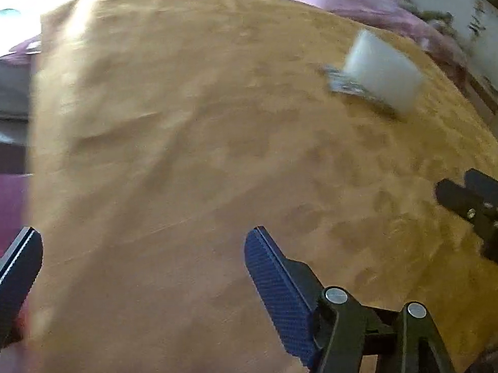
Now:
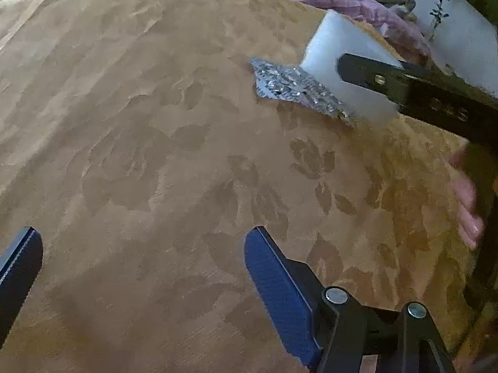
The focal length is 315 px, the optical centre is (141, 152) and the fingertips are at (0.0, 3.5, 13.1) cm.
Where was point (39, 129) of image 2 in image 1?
[184, 107]
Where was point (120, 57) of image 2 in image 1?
[228, 59]
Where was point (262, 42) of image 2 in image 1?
[327, 53]
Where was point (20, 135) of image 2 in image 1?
[170, 110]
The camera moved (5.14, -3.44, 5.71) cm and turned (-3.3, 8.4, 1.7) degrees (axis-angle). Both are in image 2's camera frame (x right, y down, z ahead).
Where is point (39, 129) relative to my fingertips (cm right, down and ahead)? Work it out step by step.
Same point in image 1: (184, 107)
Lens distortion: small
Without the rotation = (184, 107) rotated by (3.3, -8.4, -1.7) degrees = (136, 88)
Disparity in x = 136 - 39 = 97 px
Pixels from centre = 136 - 141 = -5 px
Depth = (focal length * move right - pixels from centre * move ahead) / disparity = (315 * 5.14 - (-5) * 5.71) / 97 = (1619.1 - (-28.55)) / 97 = 1647.65 / 97 = 17.0 cm
Right of the camera ≈ -5.7 cm
Down from the camera ≈ -1.3 cm
From the fingertips = (right, down, depth) - fingertips = (-5.7, -1.3, 17.0) - (0.0, 3.5, 13.1) = (-5.7, -4.8, 3.9) cm
Between the fingers? no
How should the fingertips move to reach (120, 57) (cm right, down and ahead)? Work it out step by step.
Same point in image 1: (228, 59)
Lens distortion: too large to triangulate
Depth ≈ 21.5 cm
Right of the camera ≈ -1.5 cm
Down from the camera ≈ -6.7 cm
From the fingertips = (right, down, depth) - fingertips = (-1.5, -6.7, 21.5) - (0.0, 3.5, 13.1) = (-1.5, -10.2, 8.4) cm
Between the fingers? no
